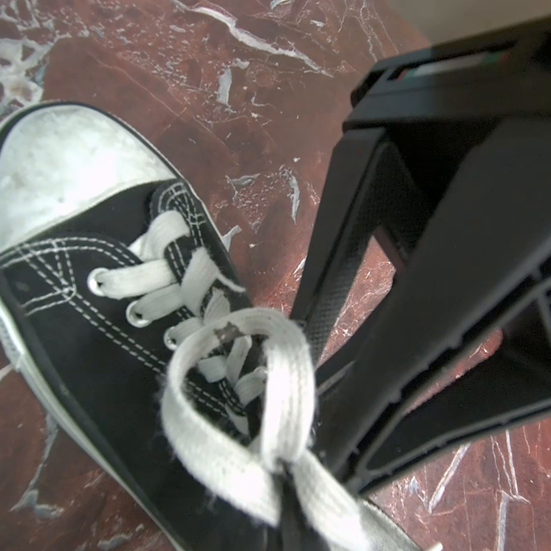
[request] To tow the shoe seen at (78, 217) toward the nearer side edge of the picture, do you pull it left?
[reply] yes
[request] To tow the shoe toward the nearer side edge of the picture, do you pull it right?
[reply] no
